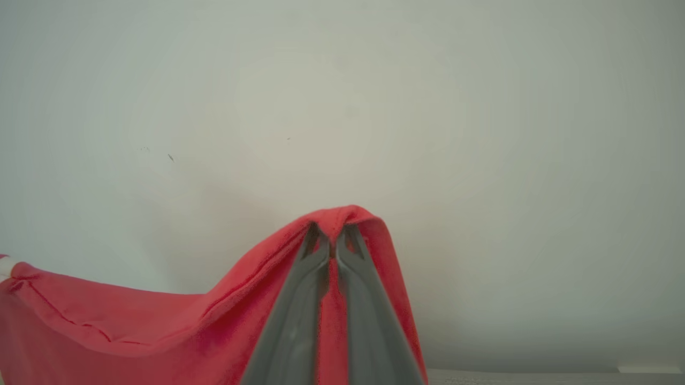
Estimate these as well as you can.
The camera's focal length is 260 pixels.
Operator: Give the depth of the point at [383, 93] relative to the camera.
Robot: 21.5 centimetres.
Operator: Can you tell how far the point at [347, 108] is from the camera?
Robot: 22.9 centimetres.
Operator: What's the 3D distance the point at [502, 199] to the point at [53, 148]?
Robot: 59.1 centimetres.
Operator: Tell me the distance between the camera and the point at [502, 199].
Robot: 23.3 centimetres.
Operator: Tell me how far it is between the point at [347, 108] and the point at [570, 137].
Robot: 17.7 centimetres.
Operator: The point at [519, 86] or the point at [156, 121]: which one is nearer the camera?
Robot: The point at [519, 86].
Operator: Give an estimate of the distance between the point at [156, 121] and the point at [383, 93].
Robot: 25.5 centimetres.
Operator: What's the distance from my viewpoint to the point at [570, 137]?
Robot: 19.6 centimetres.
